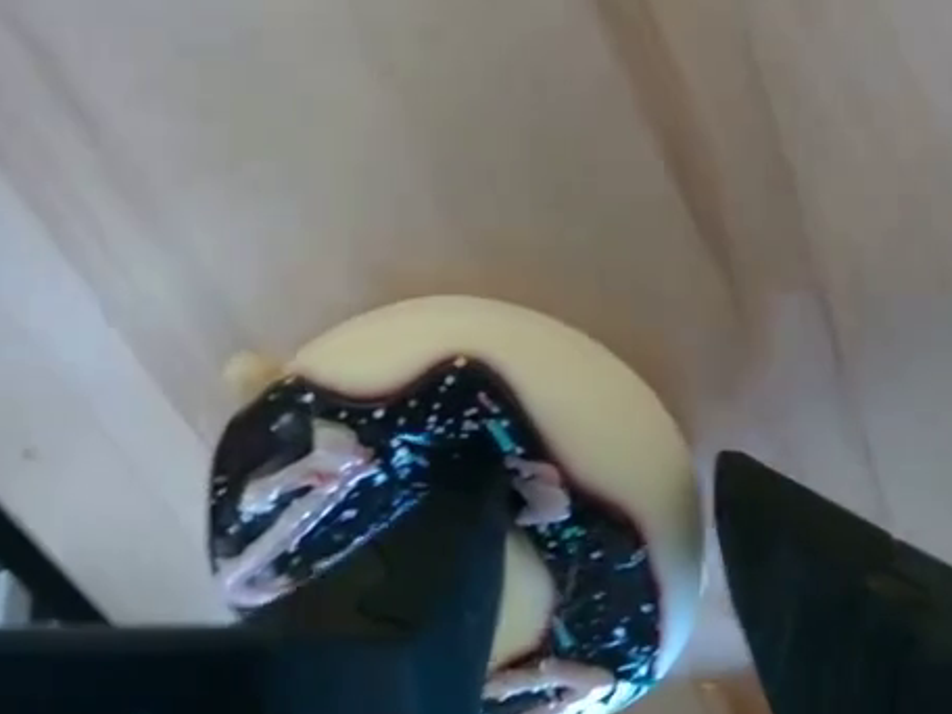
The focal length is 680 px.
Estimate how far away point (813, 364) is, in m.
0.108
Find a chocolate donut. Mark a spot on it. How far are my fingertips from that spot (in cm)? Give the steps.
Where the fingertips would meet: at (626, 486), depth ≈ 10.9 cm
Chocolate donut: at (449, 389), depth ≈ 9.2 cm
Forward = object depth − fingertip depth = 9.2 − 10.9 = -1.7 cm
Right of the fingertips ≈ -2.6 cm
Down from the fingertips ≈ -1.6 cm
Total distance = √(forward² + right² + down²) = √((-1.7)² + (-2.6)² + (-1.6)²) = 3.5 cm
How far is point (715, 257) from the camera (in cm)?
10.2
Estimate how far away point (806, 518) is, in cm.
8.0
